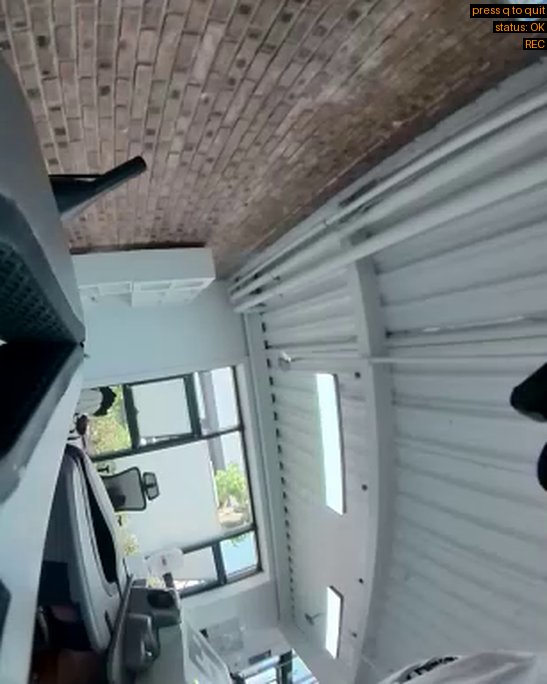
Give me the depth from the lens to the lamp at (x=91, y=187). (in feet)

1.6 ft.

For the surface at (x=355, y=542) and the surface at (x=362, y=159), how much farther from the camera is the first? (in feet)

3.7 ft.

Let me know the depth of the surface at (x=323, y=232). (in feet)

6.4 ft.

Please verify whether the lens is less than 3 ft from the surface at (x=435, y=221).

Nope.

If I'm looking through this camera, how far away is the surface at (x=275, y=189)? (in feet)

5.0 ft.

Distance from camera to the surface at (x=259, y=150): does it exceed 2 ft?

Yep.

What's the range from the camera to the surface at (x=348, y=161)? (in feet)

4.3 ft.

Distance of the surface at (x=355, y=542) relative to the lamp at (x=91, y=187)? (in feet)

11.1 ft.

